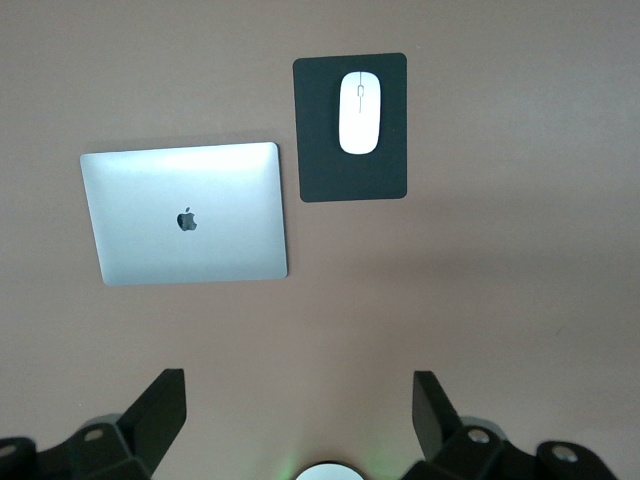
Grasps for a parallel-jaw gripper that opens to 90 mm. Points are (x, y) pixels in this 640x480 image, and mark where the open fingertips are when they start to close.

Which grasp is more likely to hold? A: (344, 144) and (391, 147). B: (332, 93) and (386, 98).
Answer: B

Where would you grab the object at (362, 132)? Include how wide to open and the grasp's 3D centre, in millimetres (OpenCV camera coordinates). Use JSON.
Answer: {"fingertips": [[333, 115], [385, 115]], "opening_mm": 77, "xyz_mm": [53, -189, 568]}

